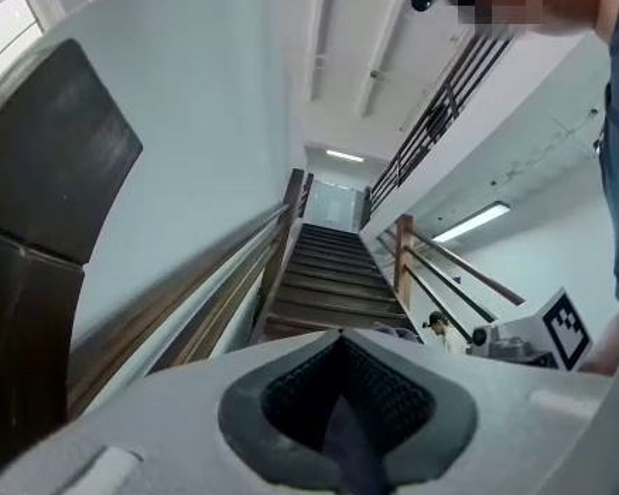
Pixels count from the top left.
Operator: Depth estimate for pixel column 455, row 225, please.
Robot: 2131 millimetres
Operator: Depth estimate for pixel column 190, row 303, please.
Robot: 672 millimetres
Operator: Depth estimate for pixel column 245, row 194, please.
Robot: 1074 millimetres
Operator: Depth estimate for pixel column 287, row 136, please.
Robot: 1618 millimetres
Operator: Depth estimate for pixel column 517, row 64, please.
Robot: 638 millimetres
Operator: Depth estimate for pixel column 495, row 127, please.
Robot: 935 millimetres
